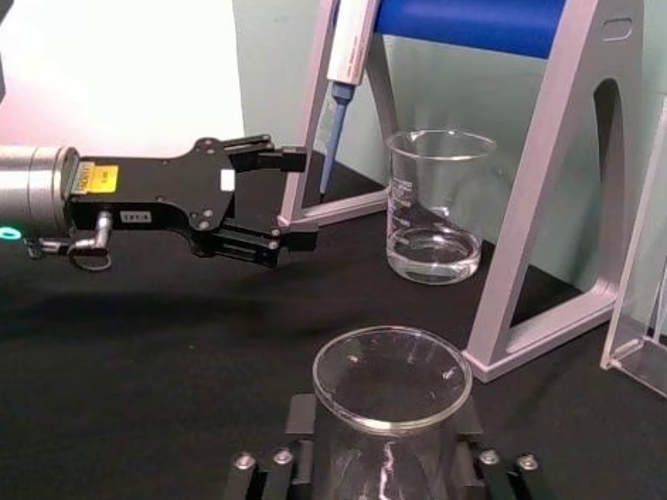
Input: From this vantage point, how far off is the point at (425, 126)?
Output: The depth is 61.6 centimetres.
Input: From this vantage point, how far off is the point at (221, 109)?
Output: The depth is 104.9 centimetres.
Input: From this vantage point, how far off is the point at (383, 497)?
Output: The depth is 14.0 centimetres.
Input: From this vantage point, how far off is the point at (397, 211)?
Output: The depth is 47.6 centimetres.
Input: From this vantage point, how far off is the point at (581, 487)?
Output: The depth is 29.4 centimetres.
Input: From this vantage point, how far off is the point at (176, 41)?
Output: The depth is 96.2 centimetres.
